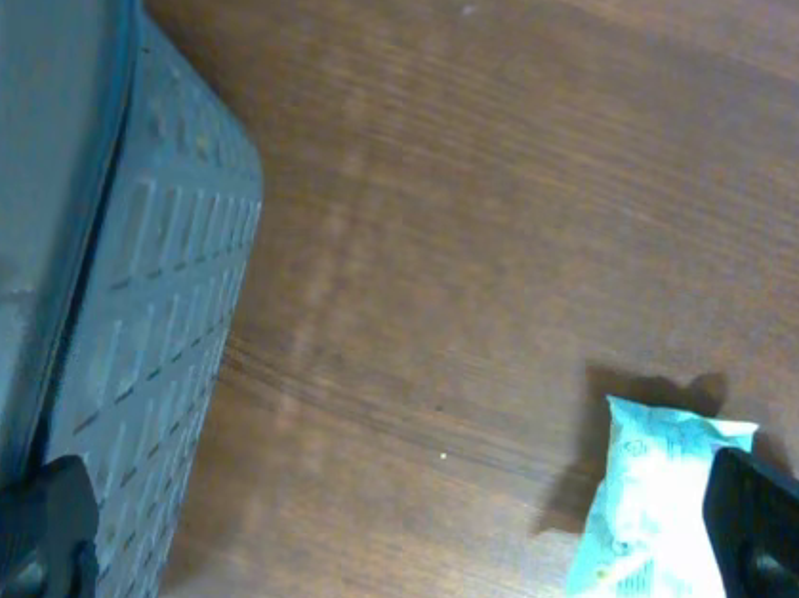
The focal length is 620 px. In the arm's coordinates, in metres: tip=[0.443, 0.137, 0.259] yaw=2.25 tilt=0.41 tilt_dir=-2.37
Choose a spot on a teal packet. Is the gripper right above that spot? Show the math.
Teal packet: at (645, 560)
Going straight down, the gripper lands at: (422, 305)
Gap right in the picture: about 0.122 m
Gap up in the picture: about -0.135 m
Picture right, in the arm's axes = (cos(yaw), sin(yaw)) = (cos(2.25), sin(2.25)) = (-0.628, 0.778)
Picture up, in the arm's axes = (-sin(yaw), cos(yaw)) = (-0.778, -0.628)
Move = gap right * picture right + gap up * picture up = 0.122 * (-0.628, 0.778) + (-0.135) * (-0.778, -0.628) = (0.028, 0.180) m
New position = tip + move = (0.443, 0.137) + (0.028, 0.180) = (0.471, 0.317) m
Distance to move = sqrt(0.028^2 + 0.180^2) = 0.182 m
Lined up (within 0.02 m)? 0.182 >= 0.02, so no
